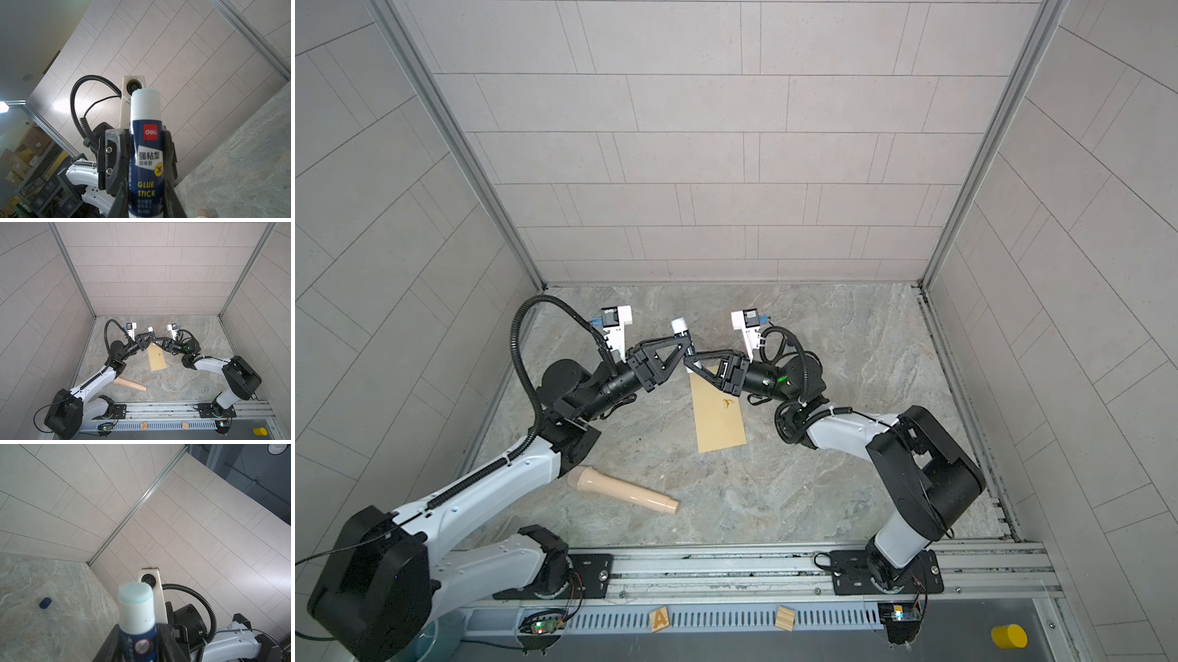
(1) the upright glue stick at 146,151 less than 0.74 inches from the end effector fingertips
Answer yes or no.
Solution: No.
